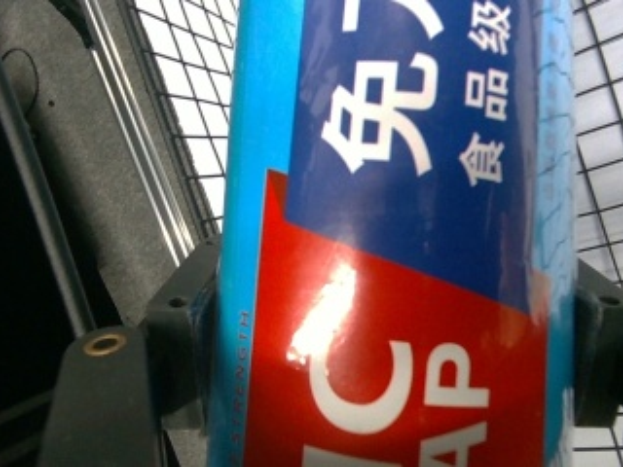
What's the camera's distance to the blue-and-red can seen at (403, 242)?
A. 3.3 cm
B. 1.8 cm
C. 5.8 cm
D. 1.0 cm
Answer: C.
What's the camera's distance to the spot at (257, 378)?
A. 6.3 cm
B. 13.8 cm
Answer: A.
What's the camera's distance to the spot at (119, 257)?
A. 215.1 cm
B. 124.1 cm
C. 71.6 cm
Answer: B.
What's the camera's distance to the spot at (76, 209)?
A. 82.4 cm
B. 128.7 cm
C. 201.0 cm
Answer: B.
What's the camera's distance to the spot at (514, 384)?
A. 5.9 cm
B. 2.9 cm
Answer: A.
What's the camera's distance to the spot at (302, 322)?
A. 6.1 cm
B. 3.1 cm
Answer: A.
